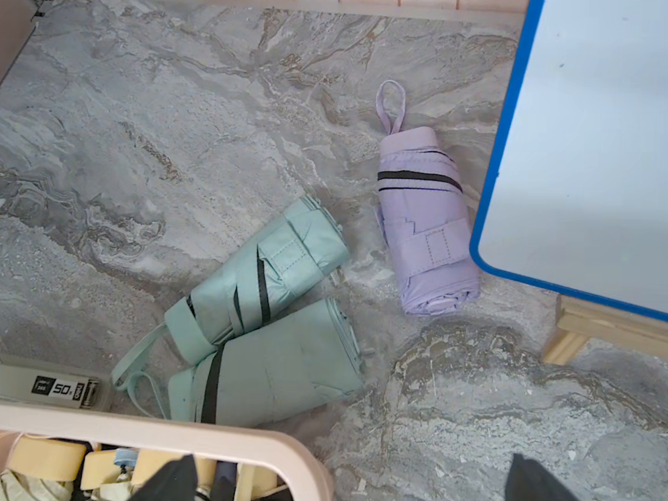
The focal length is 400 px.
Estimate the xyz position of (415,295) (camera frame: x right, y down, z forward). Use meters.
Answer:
(0.064, 0.033, 0.306)

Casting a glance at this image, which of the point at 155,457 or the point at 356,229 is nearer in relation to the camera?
the point at 155,457

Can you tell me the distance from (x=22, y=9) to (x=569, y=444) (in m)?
0.85

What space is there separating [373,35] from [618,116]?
0.34 meters

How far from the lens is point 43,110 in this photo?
53.0 cm

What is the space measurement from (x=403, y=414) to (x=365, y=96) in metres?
0.30

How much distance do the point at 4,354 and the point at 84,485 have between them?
20.0 cm

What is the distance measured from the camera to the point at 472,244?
24.8 centimetres

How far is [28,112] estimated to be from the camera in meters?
0.54

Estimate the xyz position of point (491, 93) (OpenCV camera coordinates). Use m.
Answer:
(0.162, -0.149, 0.396)

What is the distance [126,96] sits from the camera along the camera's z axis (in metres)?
0.51

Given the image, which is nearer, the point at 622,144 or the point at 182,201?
the point at 622,144

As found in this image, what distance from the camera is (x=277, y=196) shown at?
407 millimetres

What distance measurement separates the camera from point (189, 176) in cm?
44.0

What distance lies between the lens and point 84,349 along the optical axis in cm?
39.2

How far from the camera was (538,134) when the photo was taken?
192 mm

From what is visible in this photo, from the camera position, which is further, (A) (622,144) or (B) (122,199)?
(B) (122,199)

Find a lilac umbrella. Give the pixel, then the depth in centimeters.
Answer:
(423, 225), 32.2 centimeters
